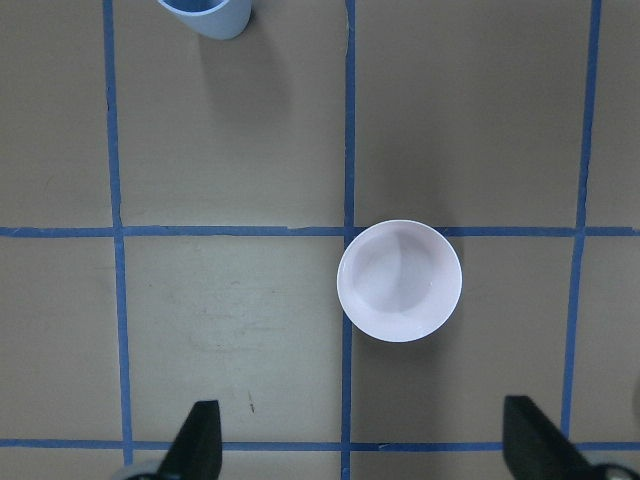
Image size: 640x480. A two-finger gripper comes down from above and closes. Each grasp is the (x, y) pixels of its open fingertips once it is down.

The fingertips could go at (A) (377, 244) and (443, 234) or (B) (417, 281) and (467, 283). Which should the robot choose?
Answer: B

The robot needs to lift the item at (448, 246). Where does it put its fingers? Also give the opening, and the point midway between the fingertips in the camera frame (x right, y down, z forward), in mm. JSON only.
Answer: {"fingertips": [[419, 277], [462, 293]], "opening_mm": 47, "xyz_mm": [121, 48, 482]}

